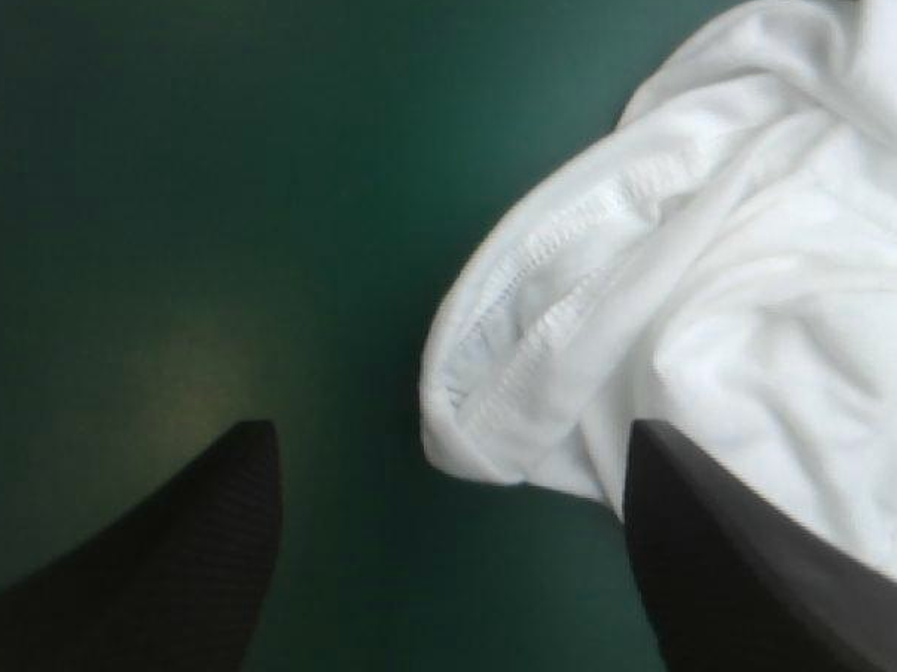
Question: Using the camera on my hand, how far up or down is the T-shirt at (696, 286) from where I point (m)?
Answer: 0.014 up

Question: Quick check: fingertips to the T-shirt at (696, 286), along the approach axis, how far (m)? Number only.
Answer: 0.047

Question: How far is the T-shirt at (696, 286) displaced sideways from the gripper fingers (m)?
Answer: 0.052 right

